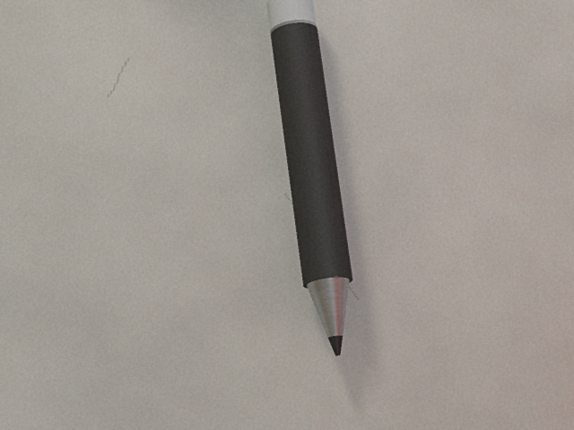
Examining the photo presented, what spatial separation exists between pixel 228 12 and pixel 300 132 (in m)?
0.053

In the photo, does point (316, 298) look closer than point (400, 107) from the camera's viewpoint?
Yes

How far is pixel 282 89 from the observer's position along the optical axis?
1.380 feet

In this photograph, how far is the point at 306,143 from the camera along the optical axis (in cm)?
41.3

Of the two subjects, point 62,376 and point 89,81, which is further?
point 89,81

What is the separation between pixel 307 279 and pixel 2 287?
9.3cm

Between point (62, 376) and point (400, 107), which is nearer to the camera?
point (62, 376)

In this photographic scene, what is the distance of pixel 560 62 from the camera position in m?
0.444

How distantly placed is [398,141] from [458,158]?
0.020 meters

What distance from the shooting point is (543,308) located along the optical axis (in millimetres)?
420

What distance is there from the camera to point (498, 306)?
0.419 metres

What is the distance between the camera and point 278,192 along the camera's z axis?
423mm

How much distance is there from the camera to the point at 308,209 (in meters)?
0.407

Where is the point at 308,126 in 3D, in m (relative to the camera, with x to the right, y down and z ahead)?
(0.007, -0.027, 0.414)

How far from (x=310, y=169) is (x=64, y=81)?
0.280 feet

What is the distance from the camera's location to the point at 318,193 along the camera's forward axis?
1.339 ft

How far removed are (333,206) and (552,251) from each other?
7.3cm

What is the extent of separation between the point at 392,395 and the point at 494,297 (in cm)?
4.5

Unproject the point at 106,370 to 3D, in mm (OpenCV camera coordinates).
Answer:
(-54, 47, 402)

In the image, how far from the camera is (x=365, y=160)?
429mm

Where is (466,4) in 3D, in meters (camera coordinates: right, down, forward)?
(0.060, -0.070, 0.448)
